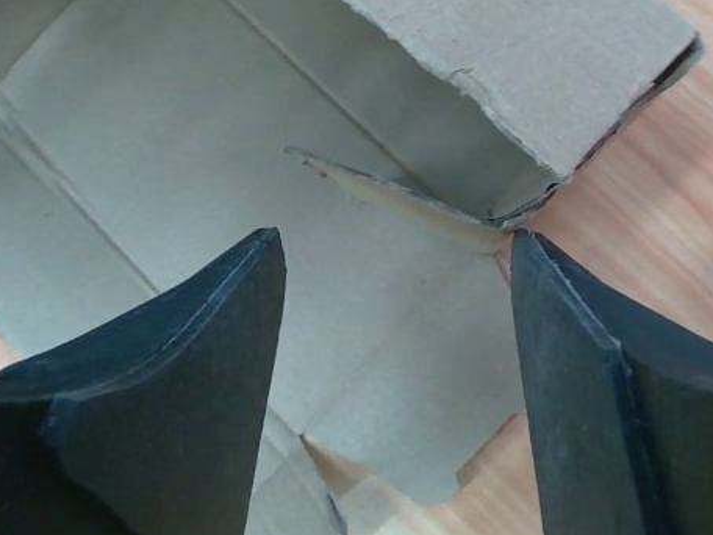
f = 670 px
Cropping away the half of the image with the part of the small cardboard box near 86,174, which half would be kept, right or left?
Right

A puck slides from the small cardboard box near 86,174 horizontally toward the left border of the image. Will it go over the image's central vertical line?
No

